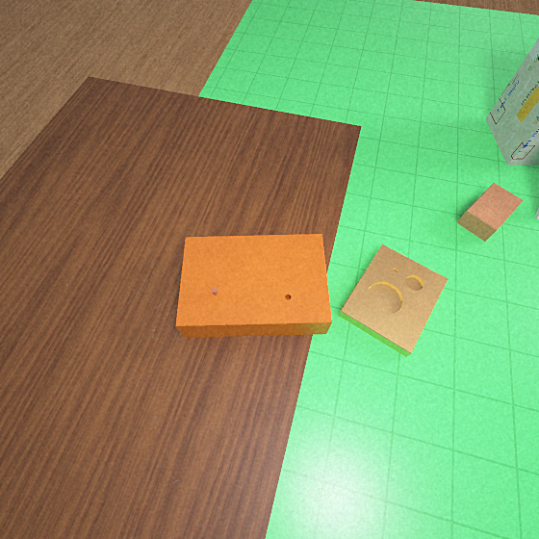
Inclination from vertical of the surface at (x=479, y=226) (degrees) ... 1
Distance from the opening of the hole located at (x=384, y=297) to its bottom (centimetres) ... 0.5
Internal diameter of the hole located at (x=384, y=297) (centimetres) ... 3.2
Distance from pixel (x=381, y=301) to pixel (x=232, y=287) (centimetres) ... 13.6
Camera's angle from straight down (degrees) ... 27
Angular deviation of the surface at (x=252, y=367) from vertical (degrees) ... 90
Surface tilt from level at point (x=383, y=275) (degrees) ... 0
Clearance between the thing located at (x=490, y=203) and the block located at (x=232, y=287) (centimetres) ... 15.2
